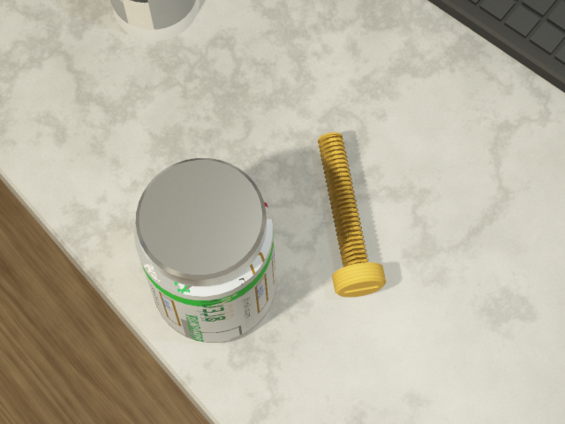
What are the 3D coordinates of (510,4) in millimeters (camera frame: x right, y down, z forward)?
(143, -130, 838)

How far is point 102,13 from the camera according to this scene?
860 millimetres

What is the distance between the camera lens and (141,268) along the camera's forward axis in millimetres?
796

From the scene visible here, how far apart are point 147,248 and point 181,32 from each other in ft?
0.720

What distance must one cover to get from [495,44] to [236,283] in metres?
0.262

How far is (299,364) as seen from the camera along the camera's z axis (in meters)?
0.774

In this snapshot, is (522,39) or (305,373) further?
(522,39)

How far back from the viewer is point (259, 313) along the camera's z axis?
76.2 centimetres

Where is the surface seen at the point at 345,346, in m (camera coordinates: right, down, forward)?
(0.037, 0.078, 0.777)

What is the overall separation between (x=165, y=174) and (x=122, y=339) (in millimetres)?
1018

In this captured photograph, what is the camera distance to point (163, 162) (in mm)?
821

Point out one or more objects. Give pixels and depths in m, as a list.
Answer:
- bolt (347, 223): 0.780 m

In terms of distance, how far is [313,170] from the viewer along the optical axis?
0.817 m

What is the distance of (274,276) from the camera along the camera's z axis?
0.757m

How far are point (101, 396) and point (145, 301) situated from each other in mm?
899

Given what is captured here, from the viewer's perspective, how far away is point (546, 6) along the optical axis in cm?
83.7

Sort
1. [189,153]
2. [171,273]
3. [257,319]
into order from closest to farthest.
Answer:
[171,273] < [257,319] < [189,153]

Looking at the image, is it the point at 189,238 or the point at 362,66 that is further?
the point at 362,66
